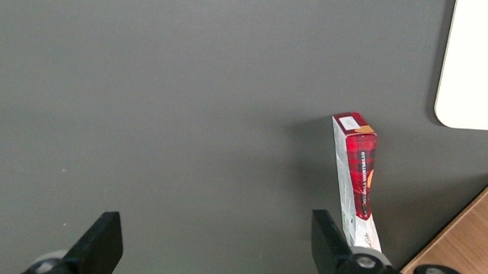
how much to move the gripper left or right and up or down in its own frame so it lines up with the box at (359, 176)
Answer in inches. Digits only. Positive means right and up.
(+6.9, -3.2)
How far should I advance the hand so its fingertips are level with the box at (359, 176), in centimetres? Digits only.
25.9
